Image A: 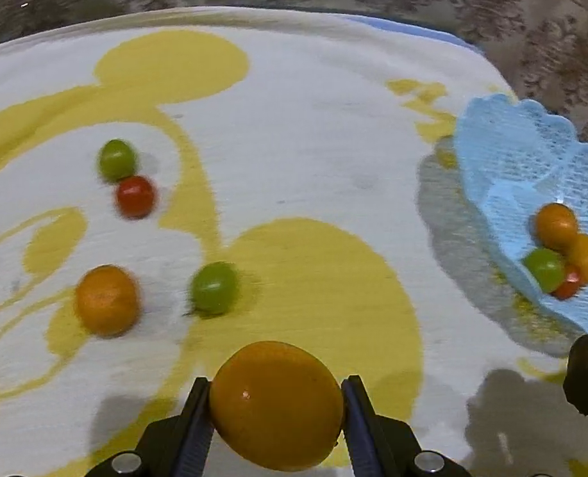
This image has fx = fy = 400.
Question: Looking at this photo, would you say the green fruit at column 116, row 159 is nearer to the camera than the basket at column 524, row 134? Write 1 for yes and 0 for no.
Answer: 1

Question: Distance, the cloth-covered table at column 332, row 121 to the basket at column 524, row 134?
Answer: 177 mm

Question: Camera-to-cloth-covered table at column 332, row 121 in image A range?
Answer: 317 mm

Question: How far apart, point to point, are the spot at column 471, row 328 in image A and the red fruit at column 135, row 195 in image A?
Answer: 234 mm

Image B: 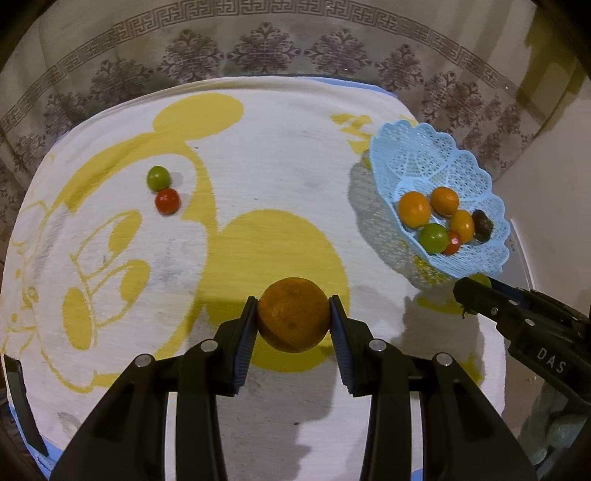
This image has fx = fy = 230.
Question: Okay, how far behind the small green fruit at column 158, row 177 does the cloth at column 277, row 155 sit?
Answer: 47 mm

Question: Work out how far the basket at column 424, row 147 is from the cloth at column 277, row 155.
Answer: 203 mm

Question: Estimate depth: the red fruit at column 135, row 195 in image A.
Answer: 239 mm

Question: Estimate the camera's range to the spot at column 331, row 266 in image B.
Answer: 212 mm

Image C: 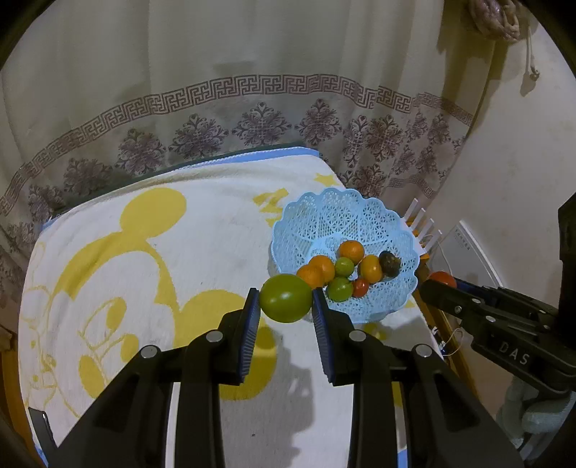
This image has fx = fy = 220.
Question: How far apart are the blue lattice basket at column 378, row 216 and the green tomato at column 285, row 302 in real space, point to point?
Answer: 286 mm

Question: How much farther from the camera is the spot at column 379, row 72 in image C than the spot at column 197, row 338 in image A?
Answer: 130 mm

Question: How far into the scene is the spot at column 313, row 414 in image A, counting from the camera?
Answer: 97 mm

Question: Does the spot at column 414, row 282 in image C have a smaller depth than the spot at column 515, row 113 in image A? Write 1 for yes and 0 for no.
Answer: 1

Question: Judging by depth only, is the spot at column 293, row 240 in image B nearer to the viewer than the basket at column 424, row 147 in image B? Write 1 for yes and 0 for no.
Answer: 1

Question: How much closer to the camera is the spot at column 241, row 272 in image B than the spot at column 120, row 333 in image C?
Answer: 35 mm

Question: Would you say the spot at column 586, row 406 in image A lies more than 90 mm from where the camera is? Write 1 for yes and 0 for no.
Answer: 1

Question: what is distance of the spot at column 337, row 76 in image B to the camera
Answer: 404 mm

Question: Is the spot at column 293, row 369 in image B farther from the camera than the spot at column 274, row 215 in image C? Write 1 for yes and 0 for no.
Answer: 0

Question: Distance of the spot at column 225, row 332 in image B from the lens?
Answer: 89 mm

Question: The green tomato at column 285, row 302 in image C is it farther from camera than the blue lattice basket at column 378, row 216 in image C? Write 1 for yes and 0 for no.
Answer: 0

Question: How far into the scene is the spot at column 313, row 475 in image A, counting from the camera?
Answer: 184 mm

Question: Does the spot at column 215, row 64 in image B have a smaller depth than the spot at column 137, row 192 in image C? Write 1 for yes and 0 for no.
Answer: 1

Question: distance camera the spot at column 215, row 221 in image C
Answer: 367 mm

